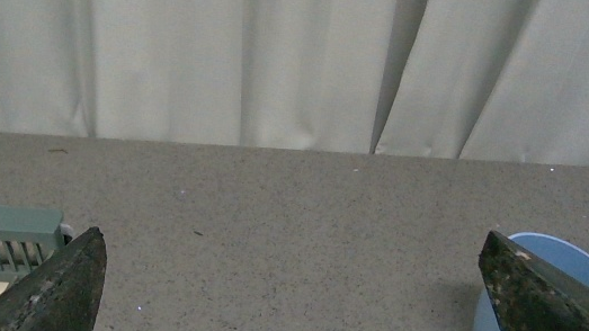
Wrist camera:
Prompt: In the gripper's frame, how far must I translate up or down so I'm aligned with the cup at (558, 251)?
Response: You'd move 174 mm down.

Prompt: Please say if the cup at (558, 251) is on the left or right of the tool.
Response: For the cup at (558, 251), it's right.

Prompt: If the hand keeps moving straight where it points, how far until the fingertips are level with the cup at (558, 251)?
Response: 195 mm more.

